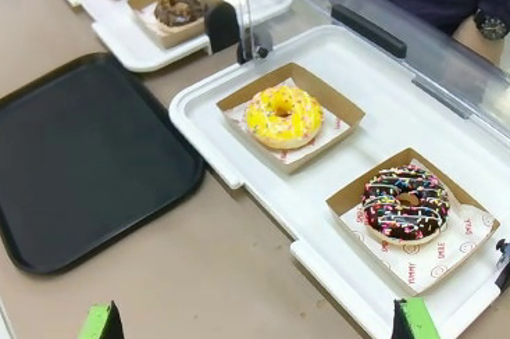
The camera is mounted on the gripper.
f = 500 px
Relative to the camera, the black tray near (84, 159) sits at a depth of 61.7cm.
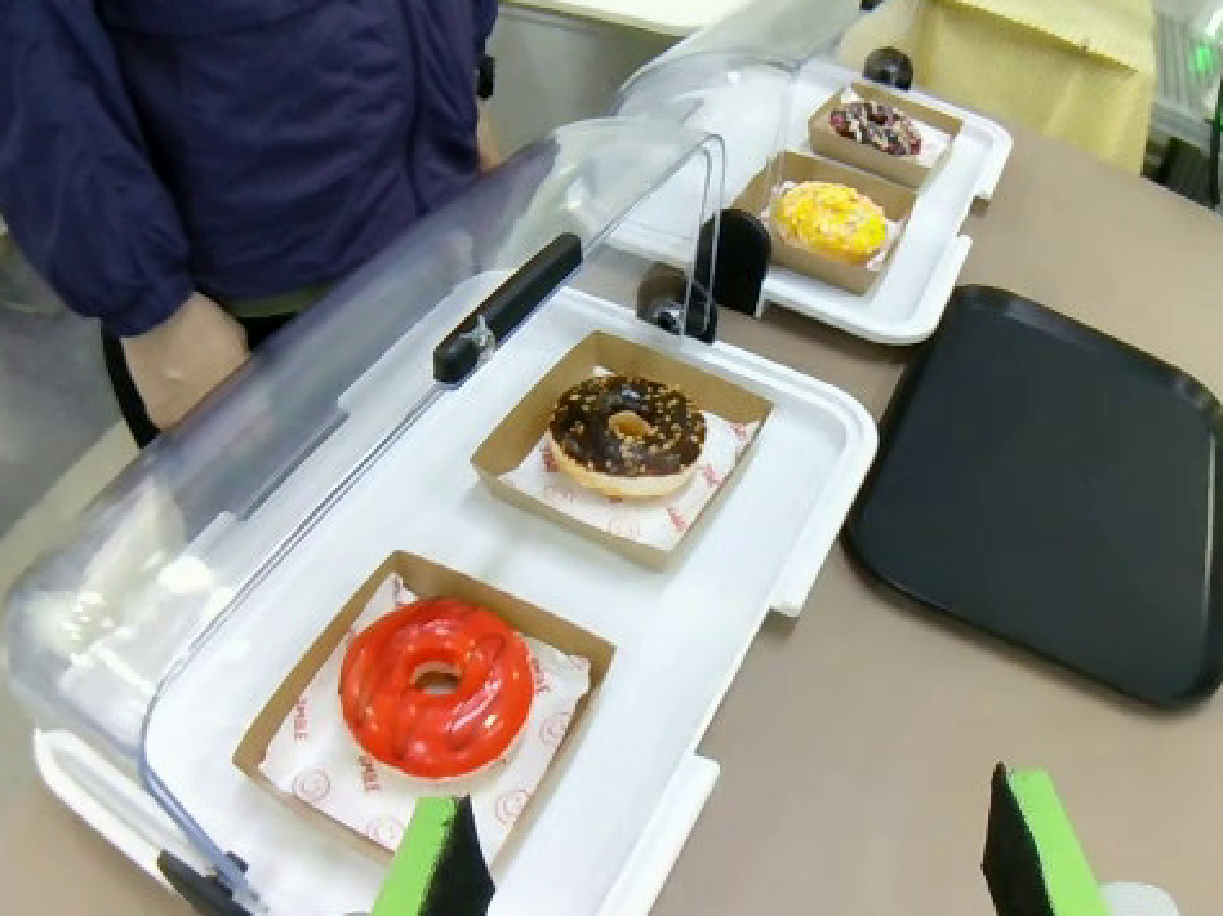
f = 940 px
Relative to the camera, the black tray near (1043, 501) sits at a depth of 59.5cm.
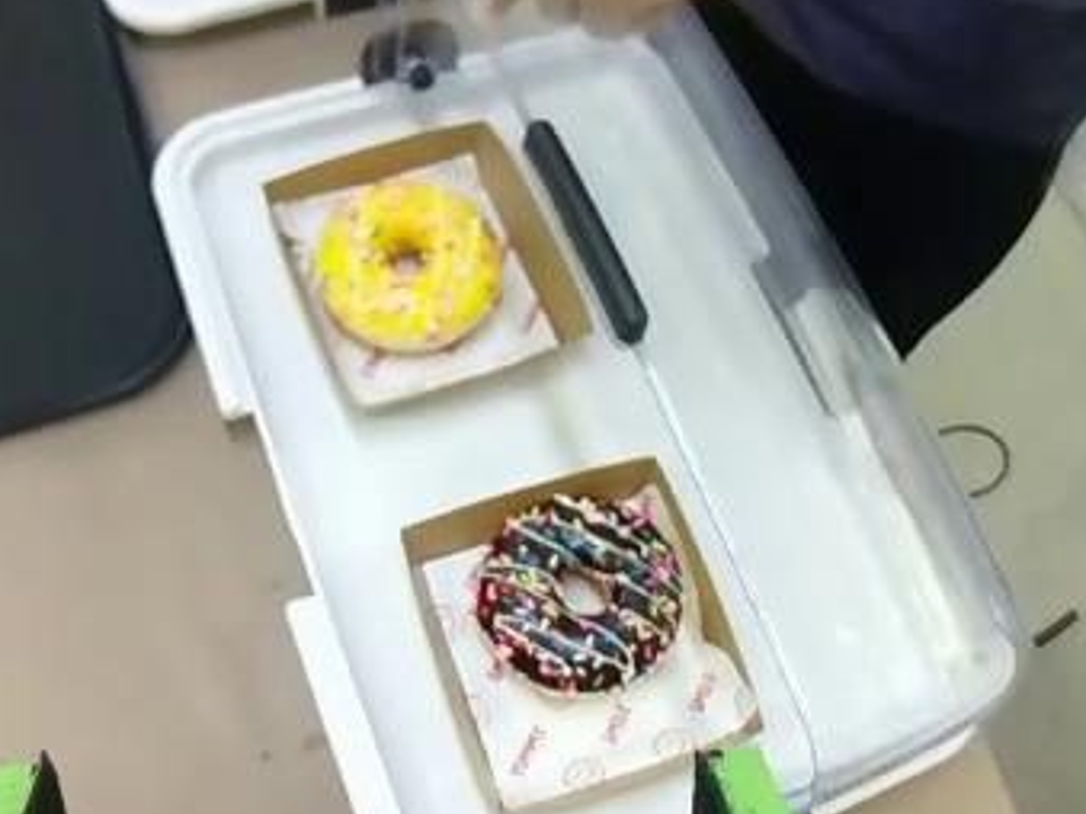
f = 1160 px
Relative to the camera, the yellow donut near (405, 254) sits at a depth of 59.0cm.
